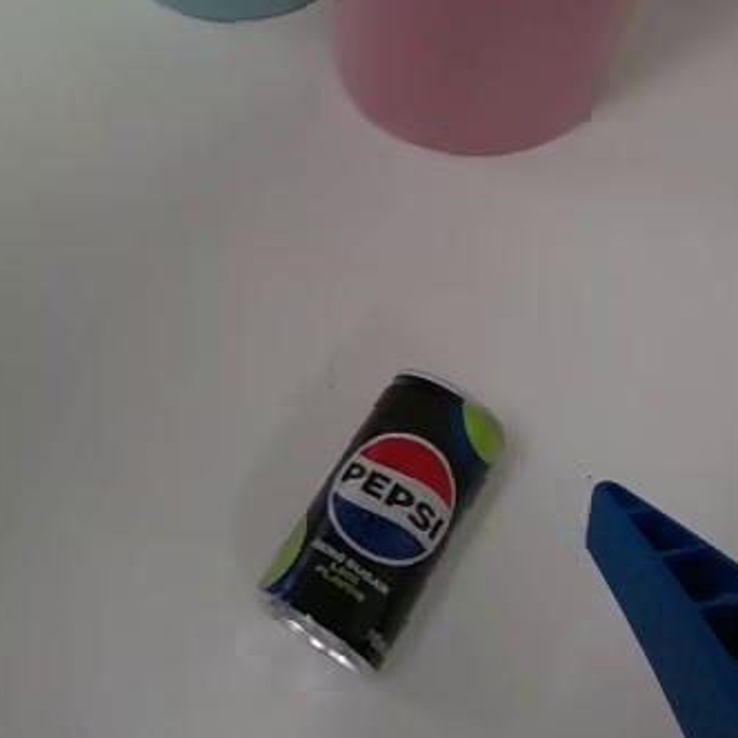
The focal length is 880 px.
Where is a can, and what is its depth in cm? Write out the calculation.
Position in the image: (383, 519)
Edges: (313, 639), (452, 391)
Apparent size = √((452 - 313)² + (639 - 391)²) = 284 px
Real size ≈ 10.4 cm
Depth = focal length · real size / apparent size = 880 · 10.4 / 284 = 32.2 cm
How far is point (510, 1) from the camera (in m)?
0.358
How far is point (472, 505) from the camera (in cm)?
36.2
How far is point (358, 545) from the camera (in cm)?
30.8
